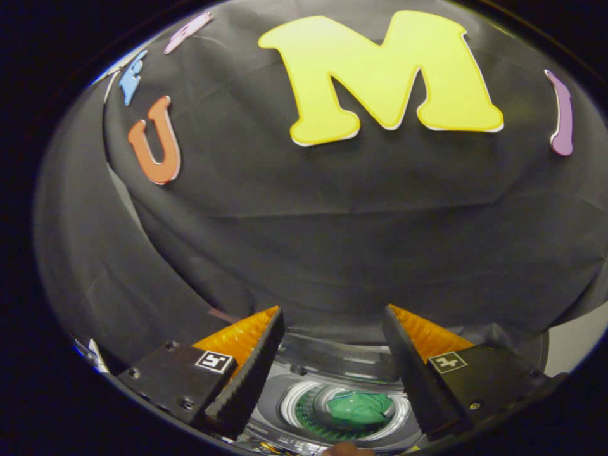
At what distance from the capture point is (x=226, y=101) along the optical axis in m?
0.322

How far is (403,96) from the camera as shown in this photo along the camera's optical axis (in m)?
0.218

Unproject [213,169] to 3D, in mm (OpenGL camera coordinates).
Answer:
(-232, 166, -457)

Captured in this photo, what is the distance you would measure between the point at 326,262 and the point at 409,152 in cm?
38.1

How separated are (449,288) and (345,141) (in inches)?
21.38

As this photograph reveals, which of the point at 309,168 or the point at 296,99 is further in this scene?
the point at 309,168

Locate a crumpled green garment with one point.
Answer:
(360, 407)

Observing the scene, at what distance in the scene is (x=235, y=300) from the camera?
0.964 metres

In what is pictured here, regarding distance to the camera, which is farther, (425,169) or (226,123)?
(226,123)

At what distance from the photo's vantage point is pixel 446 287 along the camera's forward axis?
466mm

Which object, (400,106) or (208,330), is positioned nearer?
(400,106)

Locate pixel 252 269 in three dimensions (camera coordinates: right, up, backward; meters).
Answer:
(-0.190, -0.169, -0.709)

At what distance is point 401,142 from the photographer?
0.279m

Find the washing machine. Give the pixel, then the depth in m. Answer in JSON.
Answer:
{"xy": [341, 370], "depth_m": 0.256}

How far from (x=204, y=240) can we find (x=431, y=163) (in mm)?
730

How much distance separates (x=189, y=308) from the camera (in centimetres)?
85.1

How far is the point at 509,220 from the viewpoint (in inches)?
10.68

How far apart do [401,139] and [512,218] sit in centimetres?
32.7

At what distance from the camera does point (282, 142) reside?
0.356 metres

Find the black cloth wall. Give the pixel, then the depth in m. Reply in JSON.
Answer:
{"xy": [332, 240], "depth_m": 0.485}
